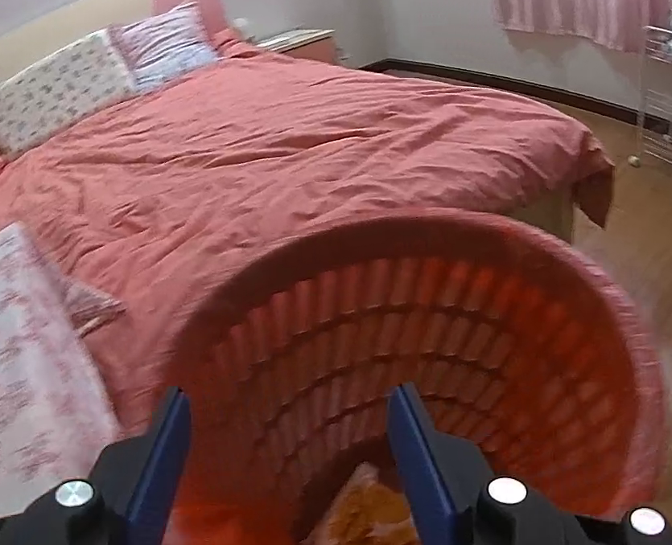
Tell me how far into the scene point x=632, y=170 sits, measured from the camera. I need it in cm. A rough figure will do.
166
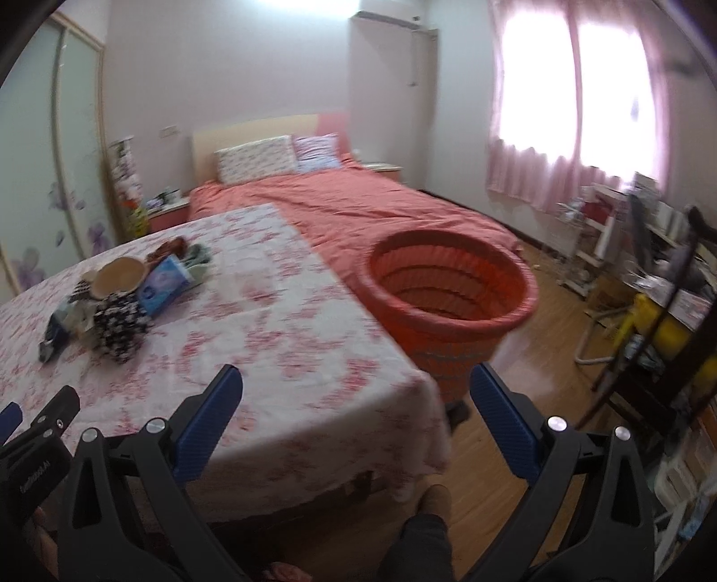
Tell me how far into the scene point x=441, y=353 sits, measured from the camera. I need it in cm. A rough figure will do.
32
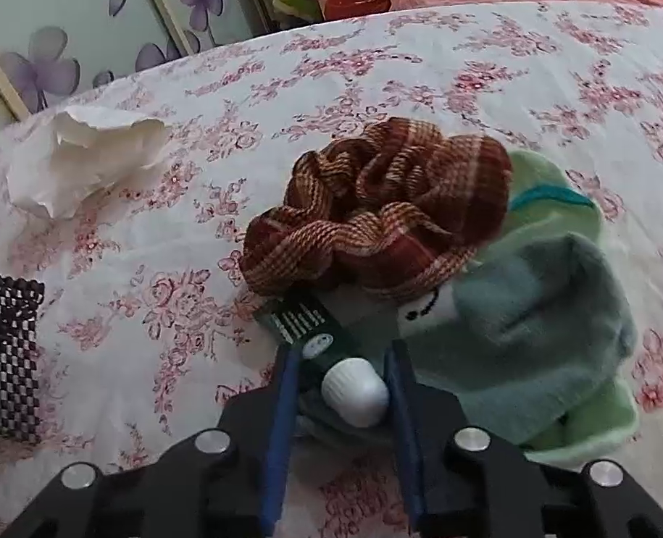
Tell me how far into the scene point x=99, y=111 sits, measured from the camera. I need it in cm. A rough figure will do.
24
